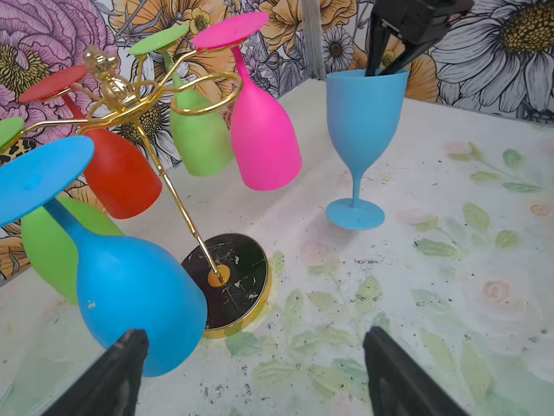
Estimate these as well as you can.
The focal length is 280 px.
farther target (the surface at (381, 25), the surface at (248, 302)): surface at (248, 302)
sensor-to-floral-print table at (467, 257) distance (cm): 39.6
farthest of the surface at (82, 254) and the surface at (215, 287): surface at (215, 287)
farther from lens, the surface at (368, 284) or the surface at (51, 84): surface at (368, 284)
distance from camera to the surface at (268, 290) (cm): 40.9
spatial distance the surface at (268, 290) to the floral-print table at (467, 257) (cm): 27.0
